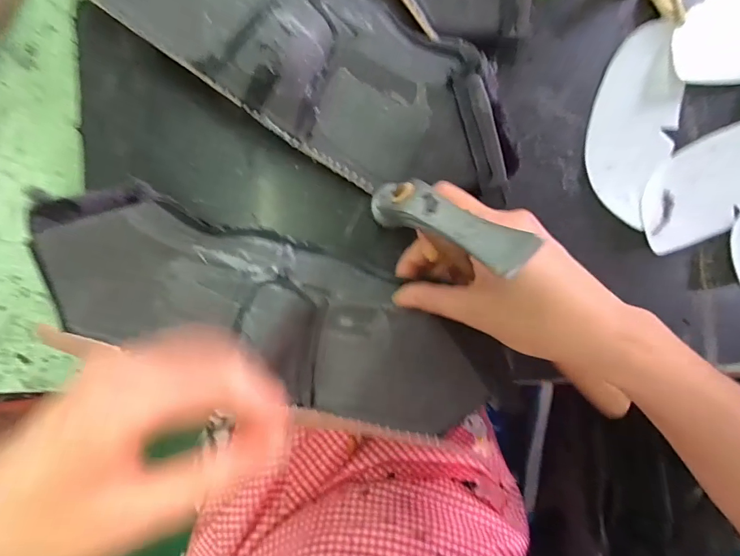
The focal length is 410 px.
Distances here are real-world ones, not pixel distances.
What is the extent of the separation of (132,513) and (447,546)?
0.286 metres

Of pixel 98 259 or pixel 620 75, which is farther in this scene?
pixel 620 75

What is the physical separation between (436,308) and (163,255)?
0.597ft

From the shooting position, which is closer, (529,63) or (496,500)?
(529,63)

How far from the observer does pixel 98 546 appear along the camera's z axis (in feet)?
0.495

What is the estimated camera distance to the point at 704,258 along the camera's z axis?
32.9 centimetres

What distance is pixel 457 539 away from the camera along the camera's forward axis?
0.358 meters

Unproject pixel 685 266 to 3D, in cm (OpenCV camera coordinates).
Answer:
(25.4, -0.9, 33.1)

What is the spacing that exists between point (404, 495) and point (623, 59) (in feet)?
1.363

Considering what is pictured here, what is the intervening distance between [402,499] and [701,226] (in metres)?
0.340

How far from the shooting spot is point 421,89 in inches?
10.84

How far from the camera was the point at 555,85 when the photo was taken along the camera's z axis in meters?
0.321

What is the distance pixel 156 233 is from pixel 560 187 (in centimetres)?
29.7

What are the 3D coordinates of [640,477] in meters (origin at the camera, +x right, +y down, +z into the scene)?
(0.290, 0.214, 0.441)

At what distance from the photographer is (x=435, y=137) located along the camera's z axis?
0.930 ft

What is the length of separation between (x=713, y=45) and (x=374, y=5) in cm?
28.3

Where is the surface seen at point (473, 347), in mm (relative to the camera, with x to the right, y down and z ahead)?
(70, 47, 277)

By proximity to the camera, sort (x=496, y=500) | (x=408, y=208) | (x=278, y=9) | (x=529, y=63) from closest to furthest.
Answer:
(x=408, y=208), (x=278, y=9), (x=529, y=63), (x=496, y=500)

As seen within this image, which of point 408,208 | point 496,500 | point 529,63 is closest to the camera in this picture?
point 408,208

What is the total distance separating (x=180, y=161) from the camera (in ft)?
0.946

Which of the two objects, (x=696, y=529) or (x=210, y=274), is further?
(x=696, y=529)

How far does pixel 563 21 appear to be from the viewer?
0.322 metres

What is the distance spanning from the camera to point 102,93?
0.932 ft
